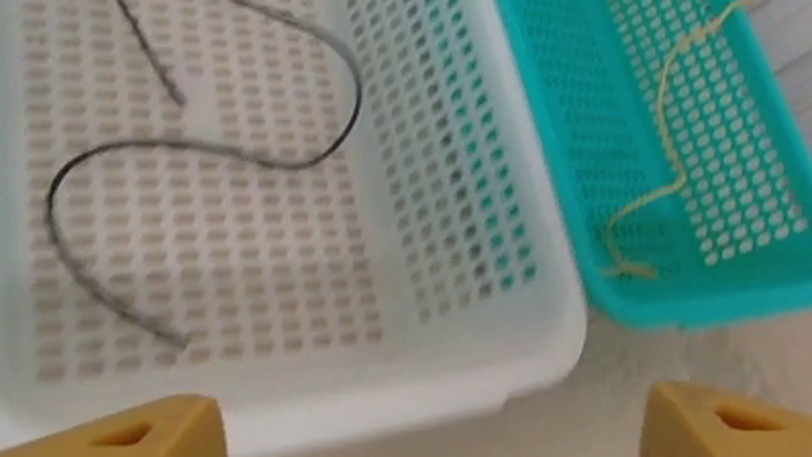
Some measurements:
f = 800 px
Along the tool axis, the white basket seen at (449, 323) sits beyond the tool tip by 25.5 centimetres.
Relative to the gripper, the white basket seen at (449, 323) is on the right.
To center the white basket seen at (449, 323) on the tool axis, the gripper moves 1.2 centimetres to the right and 19.6 centimetres down.
